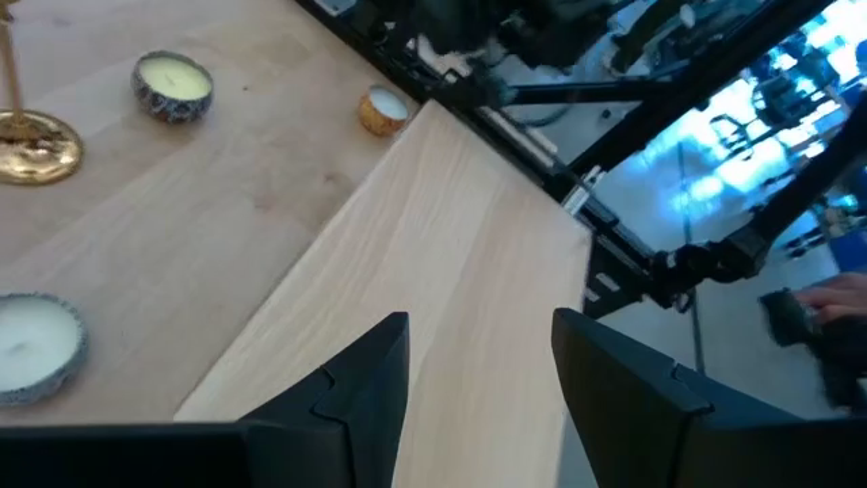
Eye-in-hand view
Q1. On which side of the gripper does the white tealight located at (44, 344) appear in the picture, right or left?
A1. Left.

Q2. The white tealight located at (44, 344) is the target. Which way does the wooden board located at (450, 246) have to move in the image to reach it, right or left?
A2. Left.

Q3. Which way, up or down in the image, would the wooden board located at (450, 246) have to slide to end up at the white tealight located at (44, 344)?
A3. Down.

